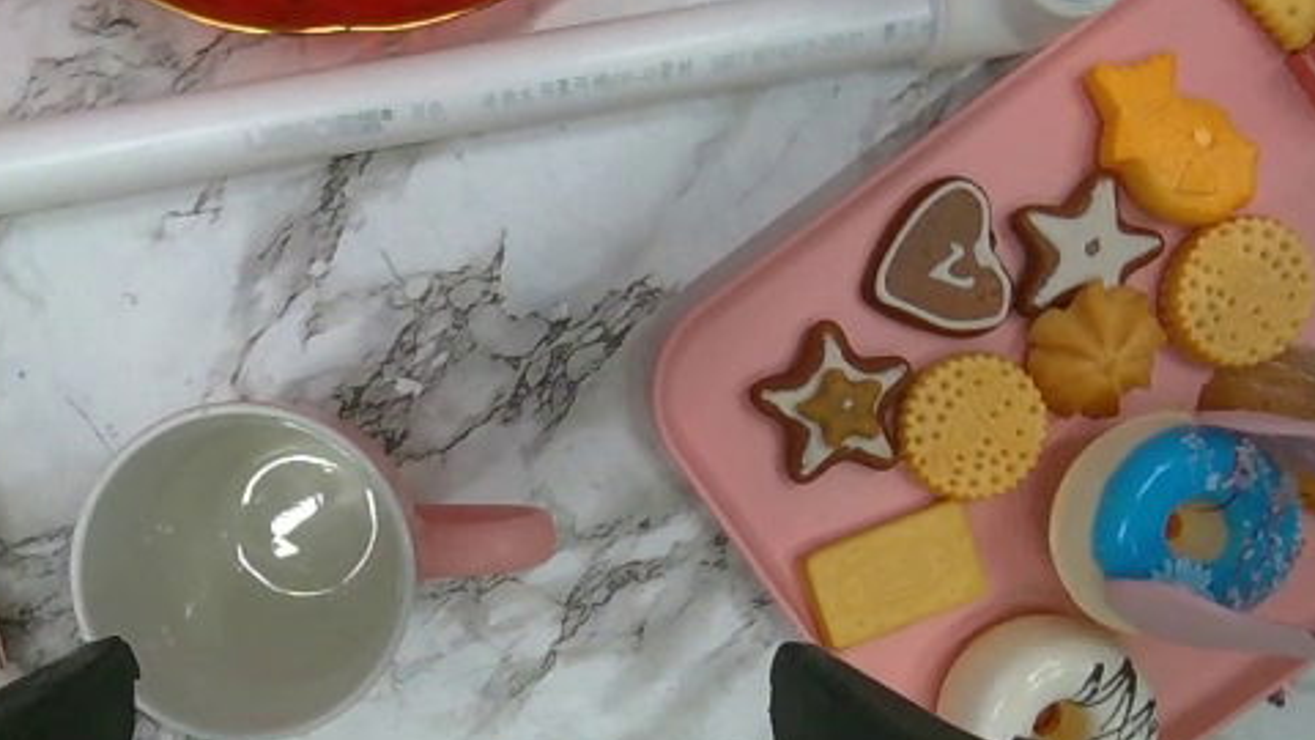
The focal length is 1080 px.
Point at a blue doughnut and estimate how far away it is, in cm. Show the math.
Position in the image: (1187, 467)
Edges: (1105, 488), (1301, 537)
Apparent span = √((1301 - 1105)² + (537 - 488)²) = 202 px
True span ≈ 6.2 cm
Depth = focal length · true span / apparent span = 1080 · 6.2 / 202 = 33.1 cm
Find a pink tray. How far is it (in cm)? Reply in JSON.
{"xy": [1023, 143], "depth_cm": 34.2}
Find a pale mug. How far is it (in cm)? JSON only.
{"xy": [256, 549], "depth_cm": 34.6}
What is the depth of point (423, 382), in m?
0.352
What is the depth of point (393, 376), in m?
0.351
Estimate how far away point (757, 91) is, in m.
0.342
